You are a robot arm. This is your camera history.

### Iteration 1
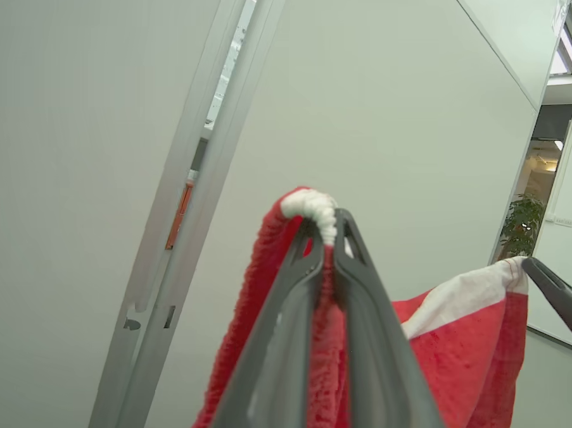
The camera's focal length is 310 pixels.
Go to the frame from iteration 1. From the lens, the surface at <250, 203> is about 20 inches away.
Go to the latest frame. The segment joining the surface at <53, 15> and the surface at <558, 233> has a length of 167 inches.

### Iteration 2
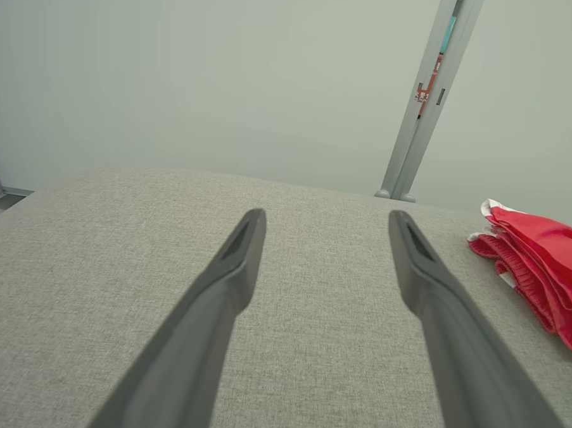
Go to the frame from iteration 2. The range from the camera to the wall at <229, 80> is 26 inches.
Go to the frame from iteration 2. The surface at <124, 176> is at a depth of 16 inches.

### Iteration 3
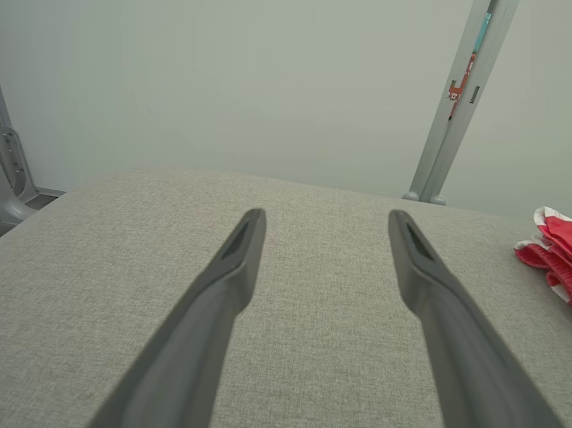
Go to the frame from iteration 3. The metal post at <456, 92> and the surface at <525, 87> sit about 5 inches from each other.
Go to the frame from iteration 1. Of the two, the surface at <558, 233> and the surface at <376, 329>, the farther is the surface at <558, 233>.
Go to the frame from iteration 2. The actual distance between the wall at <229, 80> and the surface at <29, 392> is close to 24 inches.
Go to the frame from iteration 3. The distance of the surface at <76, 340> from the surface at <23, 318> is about 2 inches.
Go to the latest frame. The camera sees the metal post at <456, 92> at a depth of 23 inches.
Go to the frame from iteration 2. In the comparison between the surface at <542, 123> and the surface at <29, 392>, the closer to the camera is the surface at <29, 392>.
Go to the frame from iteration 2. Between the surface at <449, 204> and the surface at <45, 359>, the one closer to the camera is the surface at <45, 359>.
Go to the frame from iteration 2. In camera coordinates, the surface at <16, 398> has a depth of 7 inches.
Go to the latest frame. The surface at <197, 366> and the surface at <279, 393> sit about 6 inches from each other.
